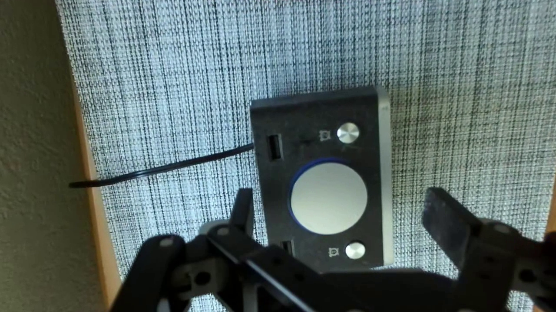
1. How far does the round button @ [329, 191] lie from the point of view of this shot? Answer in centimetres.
The camera is 15.3 centimetres from the round button @ [329, 191].
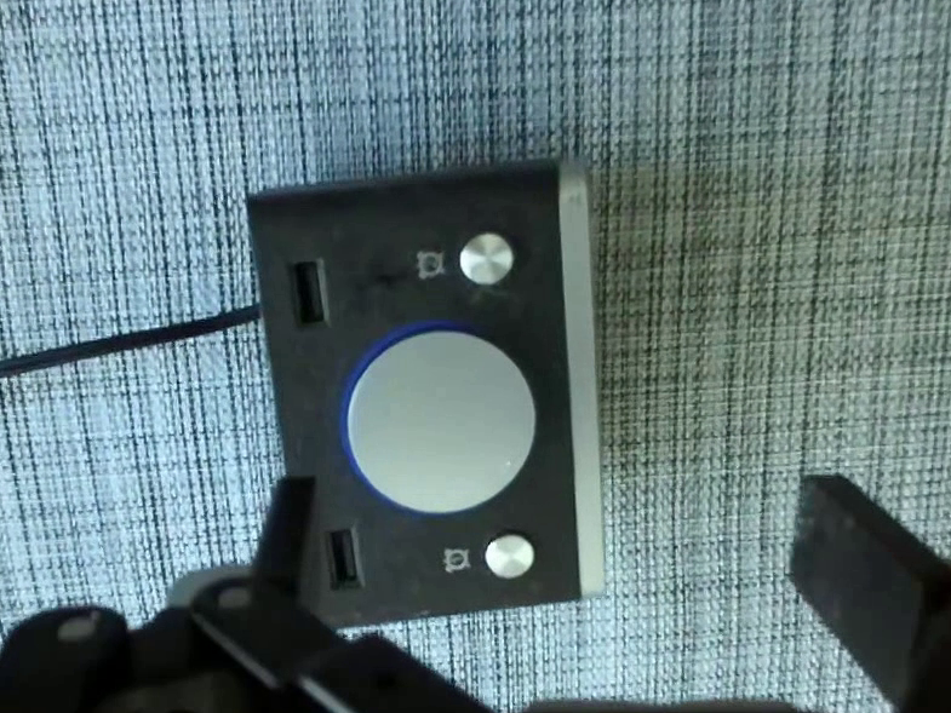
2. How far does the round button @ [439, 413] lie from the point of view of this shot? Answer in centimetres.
The camera is 17.6 centimetres from the round button @ [439, 413].
